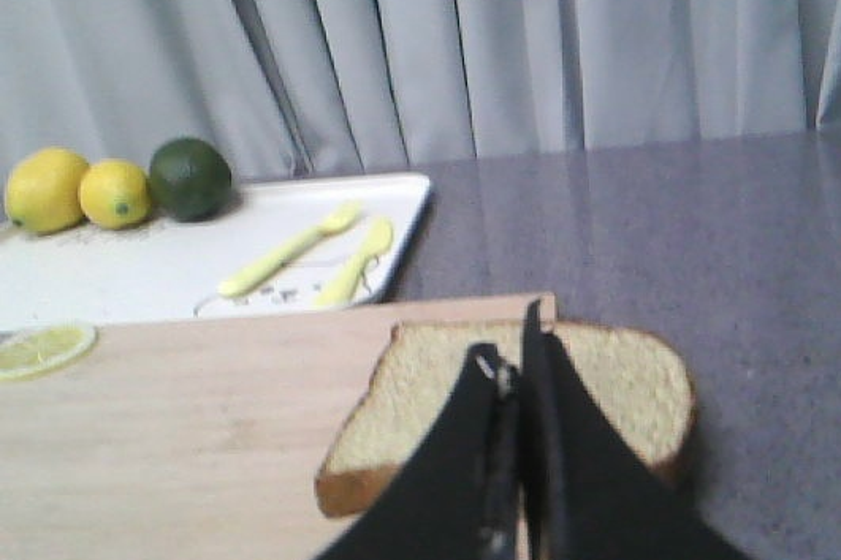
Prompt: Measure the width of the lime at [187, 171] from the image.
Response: Around 7.1 cm

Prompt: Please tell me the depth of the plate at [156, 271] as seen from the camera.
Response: Around 58.7 cm

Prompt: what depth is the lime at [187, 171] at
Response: Around 66.5 cm

